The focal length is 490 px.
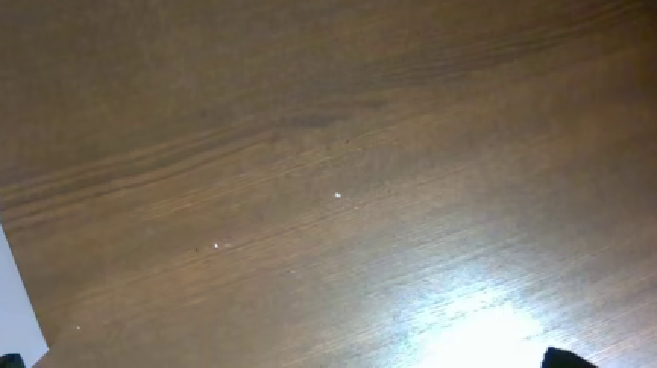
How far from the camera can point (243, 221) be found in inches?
15.65

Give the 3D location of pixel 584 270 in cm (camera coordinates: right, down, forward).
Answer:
(22.9, 7.9, 47.2)

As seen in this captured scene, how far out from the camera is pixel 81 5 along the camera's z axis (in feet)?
1.209

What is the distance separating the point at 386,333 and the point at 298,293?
0.085m

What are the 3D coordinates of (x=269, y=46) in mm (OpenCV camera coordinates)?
(-50, -113, 404)

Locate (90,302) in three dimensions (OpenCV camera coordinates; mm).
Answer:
(-189, 94, 368)

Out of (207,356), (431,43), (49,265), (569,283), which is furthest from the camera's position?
(569,283)

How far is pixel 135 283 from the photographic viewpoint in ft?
1.235

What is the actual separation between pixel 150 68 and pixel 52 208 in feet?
0.442

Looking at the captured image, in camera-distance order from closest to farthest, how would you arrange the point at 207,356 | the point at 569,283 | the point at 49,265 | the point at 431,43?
the point at 49,265 → the point at 207,356 → the point at 431,43 → the point at 569,283

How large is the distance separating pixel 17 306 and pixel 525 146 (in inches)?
17.18

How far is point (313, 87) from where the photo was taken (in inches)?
16.25

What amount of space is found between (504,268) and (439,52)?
198 mm

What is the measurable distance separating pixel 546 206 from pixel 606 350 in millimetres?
146

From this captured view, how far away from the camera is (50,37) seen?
363 millimetres

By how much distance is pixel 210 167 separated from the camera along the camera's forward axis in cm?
39.1

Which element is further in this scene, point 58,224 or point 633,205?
point 633,205

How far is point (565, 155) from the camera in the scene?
1.535ft

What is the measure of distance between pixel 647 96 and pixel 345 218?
30.3 centimetres

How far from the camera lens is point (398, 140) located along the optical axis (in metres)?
0.430

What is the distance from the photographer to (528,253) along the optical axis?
459mm

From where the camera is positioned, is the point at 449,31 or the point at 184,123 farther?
the point at 449,31

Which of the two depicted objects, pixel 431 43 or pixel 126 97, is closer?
pixel 126 97
